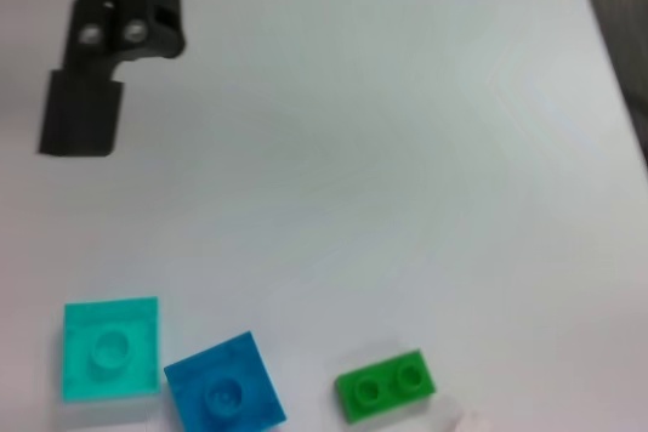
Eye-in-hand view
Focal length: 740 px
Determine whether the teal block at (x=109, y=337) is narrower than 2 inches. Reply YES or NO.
YES.
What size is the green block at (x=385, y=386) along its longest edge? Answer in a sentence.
It's about 1.3 inches long.
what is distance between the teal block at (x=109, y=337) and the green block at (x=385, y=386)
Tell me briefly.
3.7 inches or so.
